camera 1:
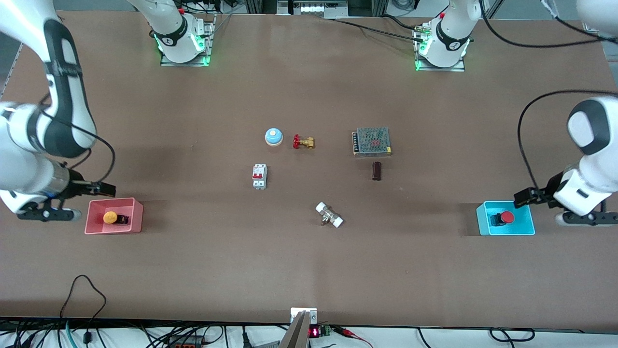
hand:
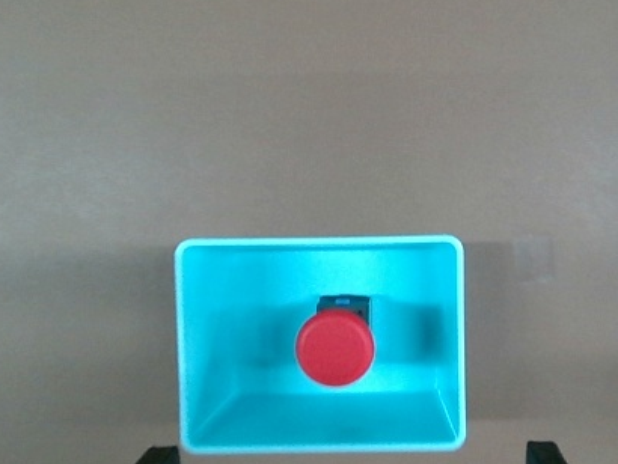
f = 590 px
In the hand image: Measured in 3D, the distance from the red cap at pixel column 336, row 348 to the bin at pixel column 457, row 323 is 6.1 cm.
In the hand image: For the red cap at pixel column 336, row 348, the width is 3.8 cm.
